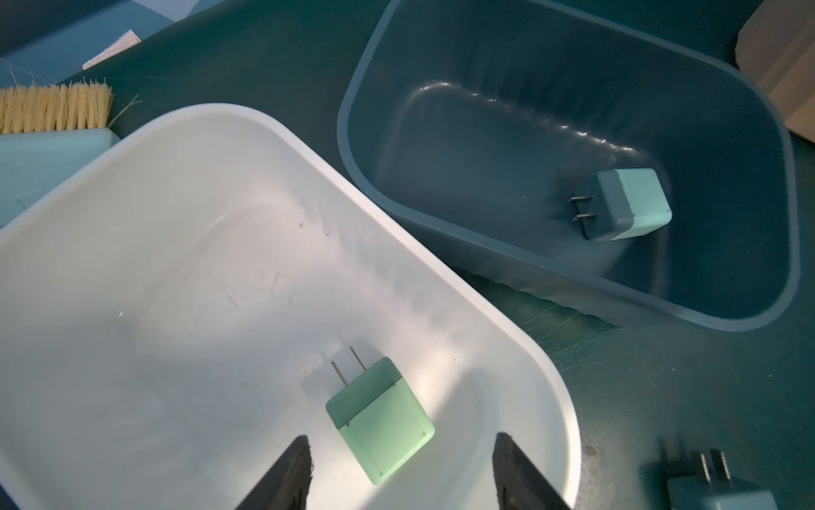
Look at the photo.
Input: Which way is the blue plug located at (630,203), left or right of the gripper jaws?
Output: Right.
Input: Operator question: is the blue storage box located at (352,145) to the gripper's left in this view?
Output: Yes.
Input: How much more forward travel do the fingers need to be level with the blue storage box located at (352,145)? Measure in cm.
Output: ~9.2 cm.
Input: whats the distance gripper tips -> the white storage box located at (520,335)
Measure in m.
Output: ~0.058 m.
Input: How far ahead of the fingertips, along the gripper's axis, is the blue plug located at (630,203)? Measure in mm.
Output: ~121 mm.
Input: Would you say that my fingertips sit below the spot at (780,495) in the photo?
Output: No.
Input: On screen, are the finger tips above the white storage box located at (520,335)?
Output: No.
